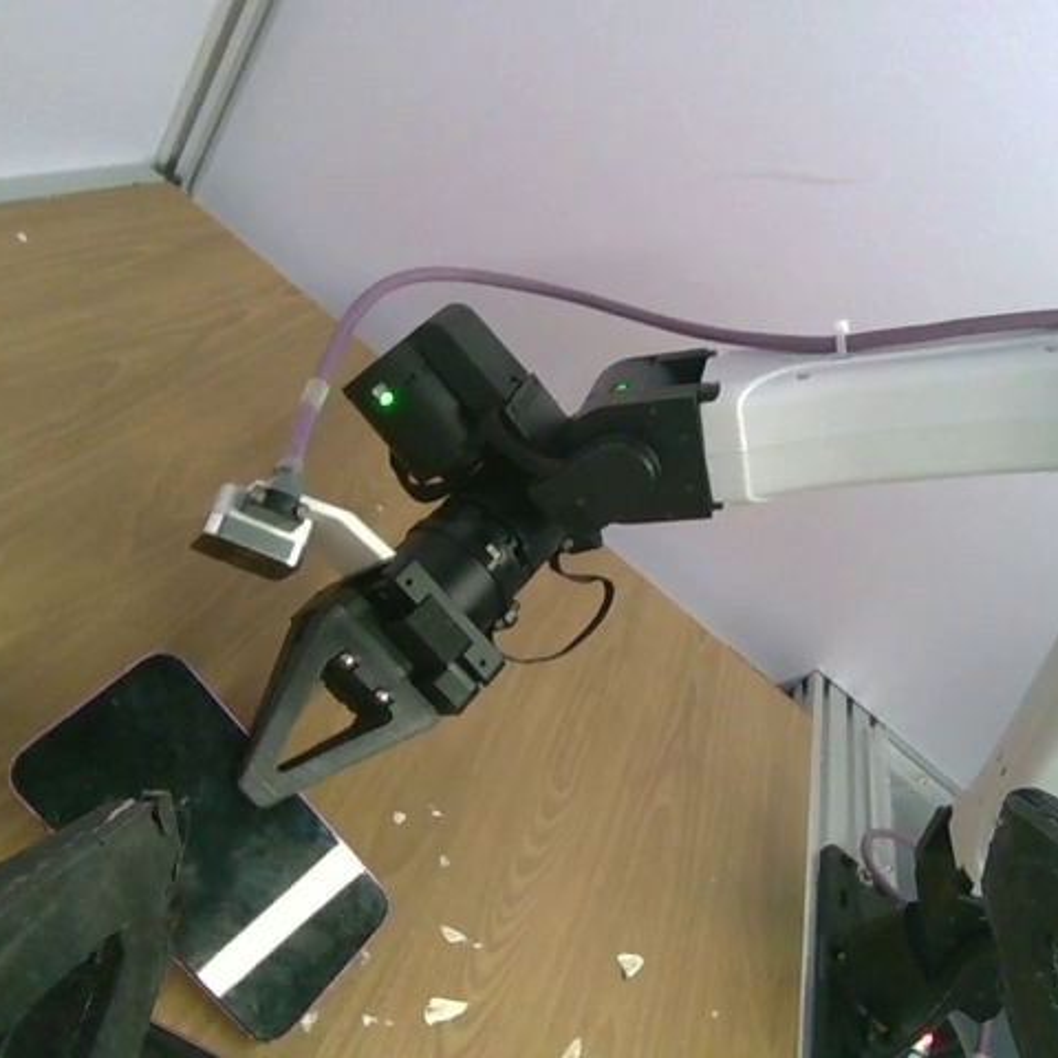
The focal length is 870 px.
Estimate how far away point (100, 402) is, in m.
0.490
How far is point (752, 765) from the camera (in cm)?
65.2
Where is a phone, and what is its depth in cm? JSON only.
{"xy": [276, 909], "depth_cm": 33.1}
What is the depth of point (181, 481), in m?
0.489
